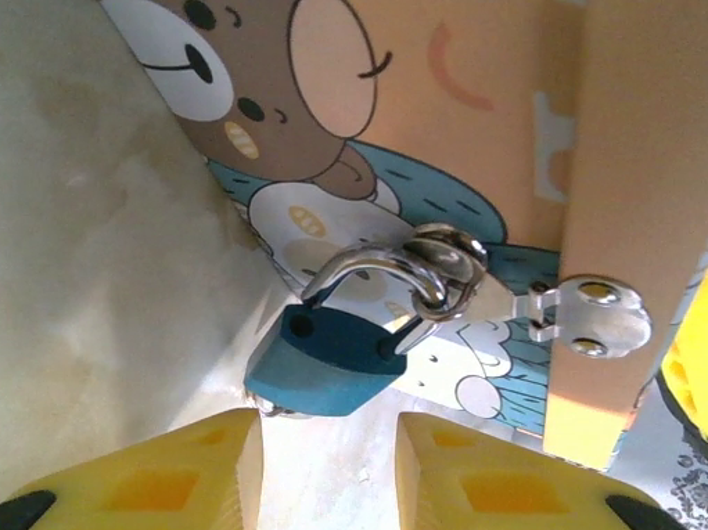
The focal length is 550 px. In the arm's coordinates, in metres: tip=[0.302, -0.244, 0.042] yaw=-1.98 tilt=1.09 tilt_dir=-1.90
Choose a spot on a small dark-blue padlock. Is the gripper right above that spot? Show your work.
Small dark-blue padlock: at (323, 360)
Going straight down, the gripper lands at: (249, 408)
Error right in the picture ≈ 0.003 m
Error up in the picture ≈ 0.013 m
Picture right, in the arm's axes = (cos(yaw), sin(yaw)) = (cos(-1.98), sin(-1.98)) = (-0.398, -0.917)
Picture up, in the arm's axes = (-sin(yaw), cos(yaw)) = (0.917, -0.398)
Move = error right × picture right + error up × picture up = 0.003 × (-0.398, -0.917) + 0.013 × (0.917, -0.398) = (0.011, -0.008) m
Target = tip + move = (0.302, -0.244) + (0.011, -0.008) = (0.313, -0.252) m
Length of the move = √(0.011² + (-0.008)²) = 0.014 m
Lined up (within 0.02 m)? 0.014 < 0.02, so yes
